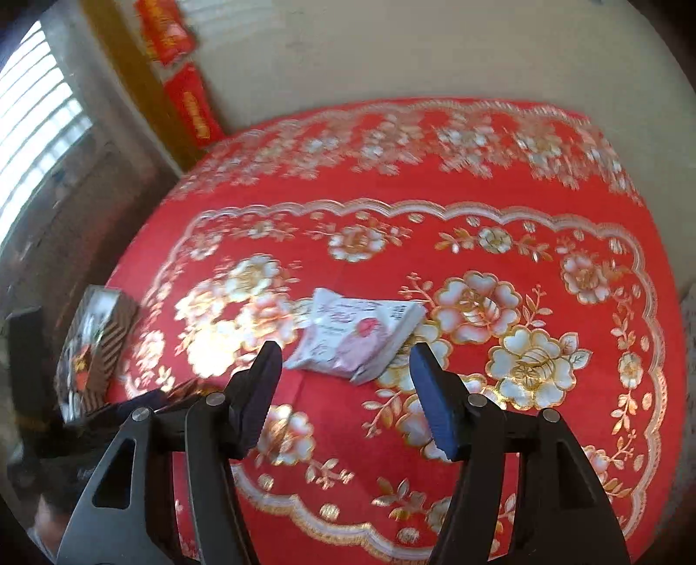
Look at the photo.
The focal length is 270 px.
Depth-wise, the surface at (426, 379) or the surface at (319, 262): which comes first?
surface at (426, 379)
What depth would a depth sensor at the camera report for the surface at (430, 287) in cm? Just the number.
18.6
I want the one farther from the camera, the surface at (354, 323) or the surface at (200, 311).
surface at (200, 311)
